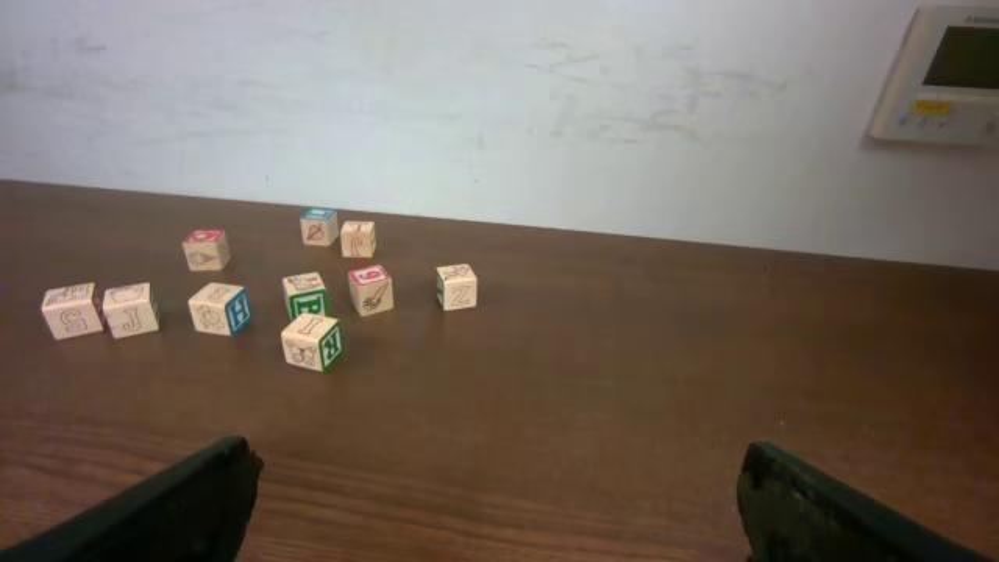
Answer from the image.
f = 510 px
To switch this shot from landscape to portrait, suppose you rotate it a quarter turn to the left, counterclockwise. Would the animal block at (369, 280) then sit below or above the pale wooden cube at (71, 303)? -> Above
As the camera sees it, are both 'the gripper isn't right of the pale wooden cube at (71, 303)' and 'the pale wooden cube at (71, 303) isn't left of the gripper' true? -> No
